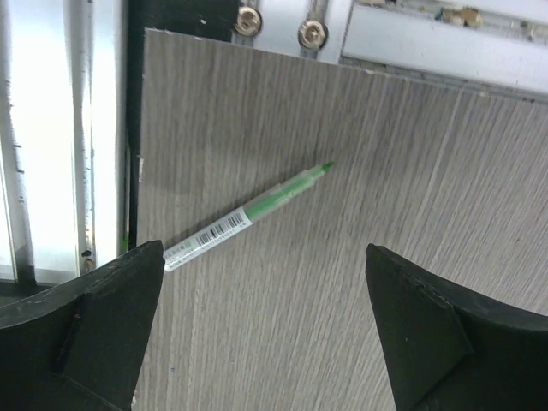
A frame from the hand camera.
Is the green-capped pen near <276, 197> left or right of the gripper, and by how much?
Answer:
0.2 inches right
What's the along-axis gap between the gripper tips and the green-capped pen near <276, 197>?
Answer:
1.2 inches
